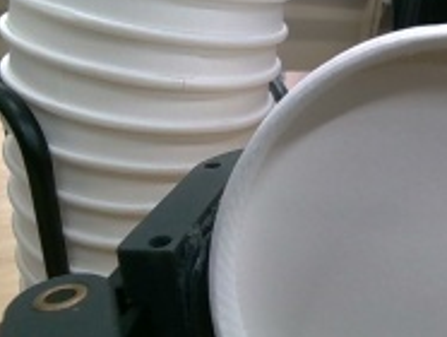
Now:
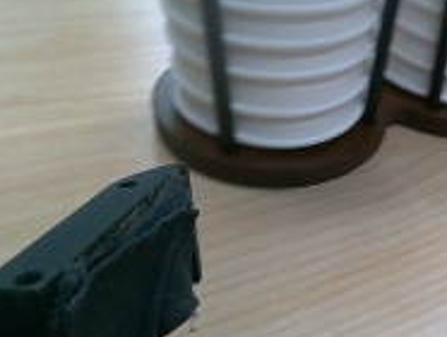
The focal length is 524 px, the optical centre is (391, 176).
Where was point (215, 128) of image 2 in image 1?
out of view
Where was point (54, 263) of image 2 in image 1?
on the gripper
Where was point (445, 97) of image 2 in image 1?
out of view
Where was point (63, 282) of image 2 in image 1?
on the gripper
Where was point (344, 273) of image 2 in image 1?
out of view
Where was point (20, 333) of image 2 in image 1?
on the gripper
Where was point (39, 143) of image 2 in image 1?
out of view
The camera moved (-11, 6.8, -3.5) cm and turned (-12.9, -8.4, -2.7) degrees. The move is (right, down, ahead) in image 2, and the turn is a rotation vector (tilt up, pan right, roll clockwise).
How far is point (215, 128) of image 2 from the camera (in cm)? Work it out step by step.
Same point in image 1: out of view, so can't triangulate
Depth by eye ≈ 20.9 cm
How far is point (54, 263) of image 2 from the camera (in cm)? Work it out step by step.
Same point in image 1: it moves with the camera, so can't triangulate
Depth by eye ≈ 6.0 cm
